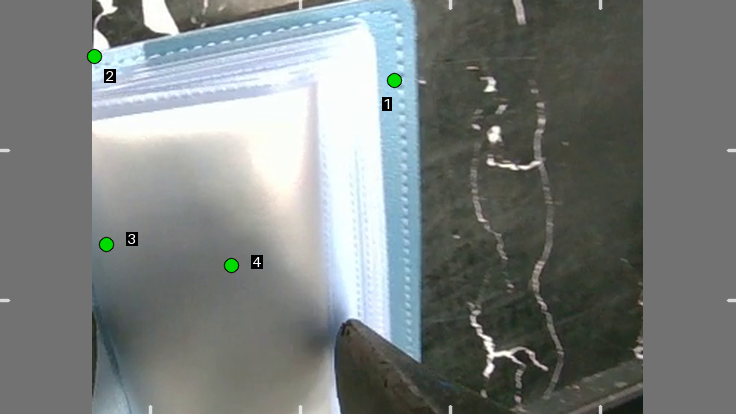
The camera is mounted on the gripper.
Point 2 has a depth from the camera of 5.0 inches.
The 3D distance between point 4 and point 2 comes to 2.0 inches.
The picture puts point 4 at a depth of 5.0 inches.
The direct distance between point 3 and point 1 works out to 2.9 inches.
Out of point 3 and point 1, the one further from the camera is point 1.
